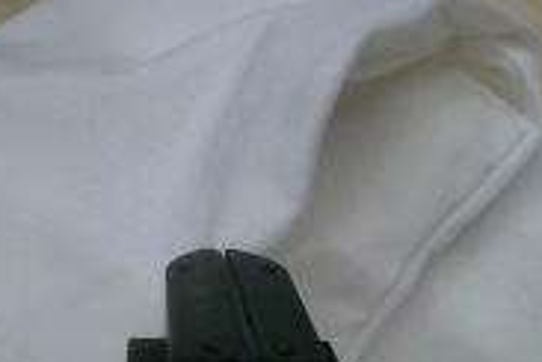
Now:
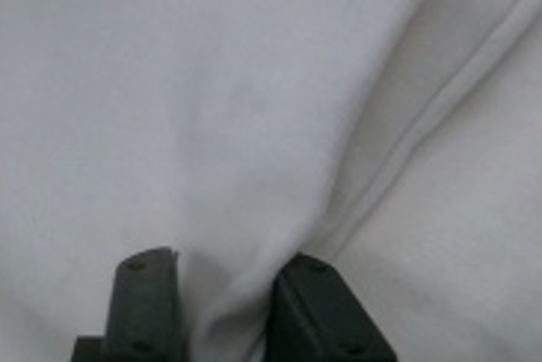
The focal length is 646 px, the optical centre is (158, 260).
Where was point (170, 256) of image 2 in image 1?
moved
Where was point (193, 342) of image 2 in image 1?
out of view
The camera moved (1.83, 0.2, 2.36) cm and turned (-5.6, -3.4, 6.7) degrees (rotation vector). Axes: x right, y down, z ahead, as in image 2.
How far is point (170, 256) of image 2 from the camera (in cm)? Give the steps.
In image 1: it moved, so can't triangulate
Depth ≈ 9.3 cm
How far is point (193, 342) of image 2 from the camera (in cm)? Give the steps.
In image 1: out of view, so can't triangulate
Depth ≈ 8.9 cm
